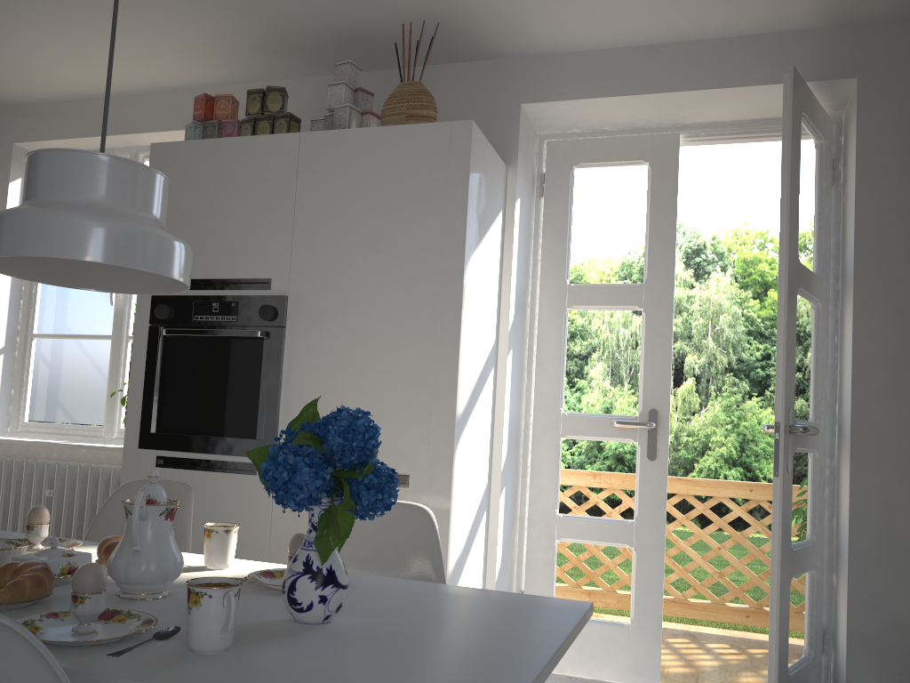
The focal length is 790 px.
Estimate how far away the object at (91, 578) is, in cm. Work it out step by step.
Edges: (72, 578), (106, 578)
True size ≈ 5.1 cm
Size in the image = 106 - 72 = 34 px
Depth = focal length × true size / size in the image = 790 × 5.1 / 34 = 118.5 cm
